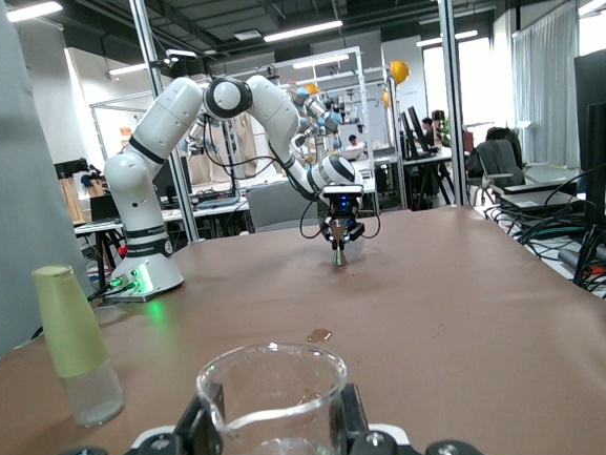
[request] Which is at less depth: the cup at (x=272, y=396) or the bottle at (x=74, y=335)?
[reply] cup
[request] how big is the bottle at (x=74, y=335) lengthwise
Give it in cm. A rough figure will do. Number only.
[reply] 24
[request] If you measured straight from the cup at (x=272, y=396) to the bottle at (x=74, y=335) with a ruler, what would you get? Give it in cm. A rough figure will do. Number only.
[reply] 50
